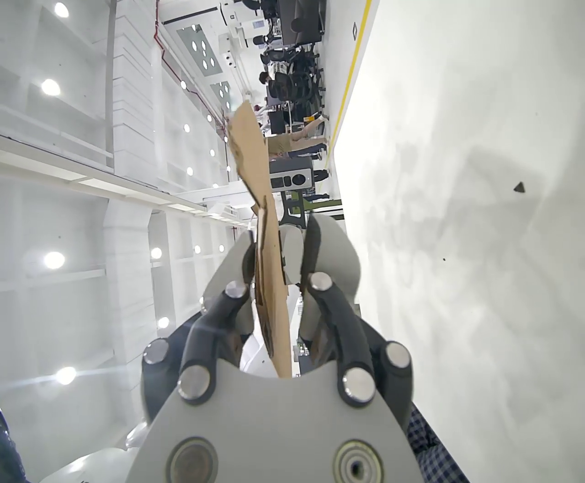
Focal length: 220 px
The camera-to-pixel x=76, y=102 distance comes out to 3.56m.
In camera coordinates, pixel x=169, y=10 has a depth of 5.07m.
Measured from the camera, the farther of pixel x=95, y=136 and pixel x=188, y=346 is pixel x=95, y=136.
